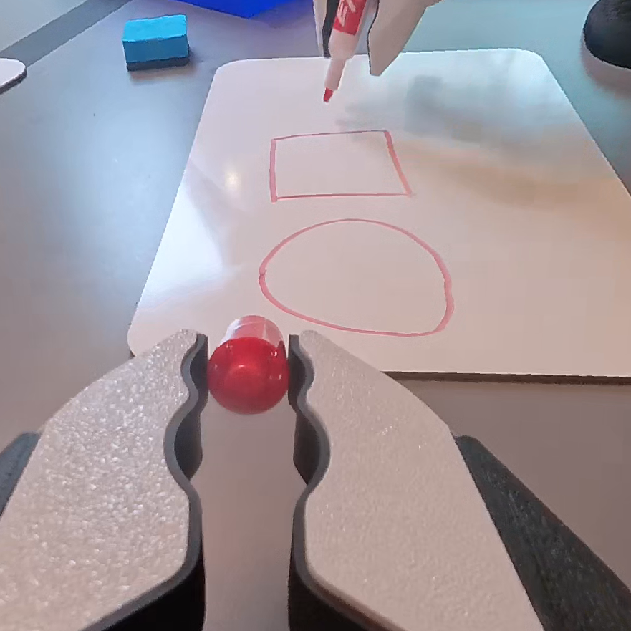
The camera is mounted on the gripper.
Pixel (261,200) — depth (cm)?
about 31.5 centimetres
Pixel (336,26) — depth (cm)?
about 35.1 centimetres
Pixel (476,192) — depth (cm)?
about 32.0 centimetres
Pixel (603,383) — depth (cm)?
about 22.3 centimetres
Pixel (124,110) — depth (cm)?
about 40.3 centimetres
Pixel (195,70) — depth (cm)?
about 45.2 centimetres
I need the actual distance from pixel (603,383) to pixel (195,70), not the on-screen one. Measure in cm.
about 36.9 centimetres
